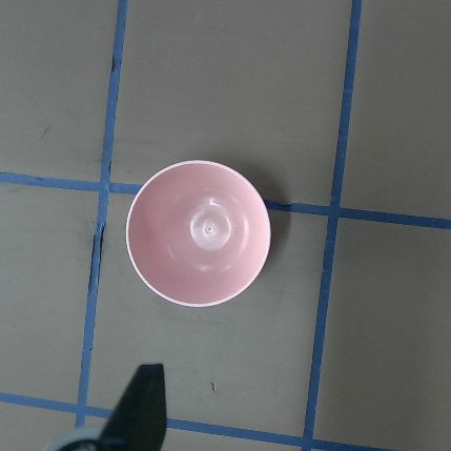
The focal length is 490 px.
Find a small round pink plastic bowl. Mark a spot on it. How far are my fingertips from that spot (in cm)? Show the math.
Where the fingertips would meet: pixel (310, 374), depth ≈ 16.0 cm
Small round pink plastic bowl: pixel (199, 224), depth ≈ 49.7 cm
Ahead = object depth − fingertip depth = 49.7 − 16.0 = 33.7 cm
Right of the fingertips ≈ -8.9 cm
Down from the fingertips ≈ -3.1 cm
Total distance = √(ahead² + right² + down²) = √(33.7² + (-8.9)² + (-3.1)²) = 35.0 cm
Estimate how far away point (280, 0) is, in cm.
49.3
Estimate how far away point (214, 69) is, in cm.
49.9
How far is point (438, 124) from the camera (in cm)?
48.2
